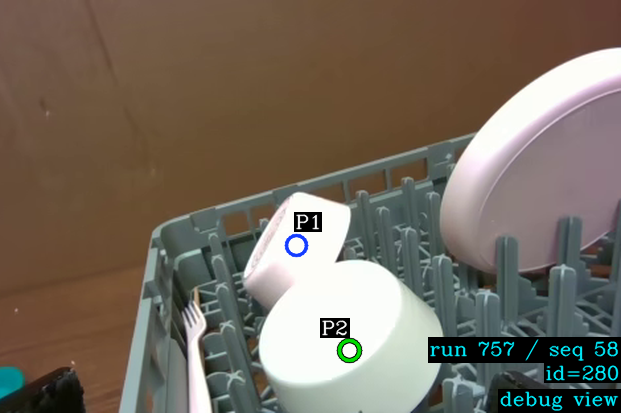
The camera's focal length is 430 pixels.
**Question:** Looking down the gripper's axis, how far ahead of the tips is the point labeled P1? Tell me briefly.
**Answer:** 23.3 cm ahead.

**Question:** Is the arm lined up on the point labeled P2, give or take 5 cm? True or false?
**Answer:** False.

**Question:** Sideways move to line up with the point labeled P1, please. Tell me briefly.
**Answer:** Close to 0.7 cm right.

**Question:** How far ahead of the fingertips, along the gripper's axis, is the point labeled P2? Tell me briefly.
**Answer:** Roughly 11.6 cm ahead of the tips.

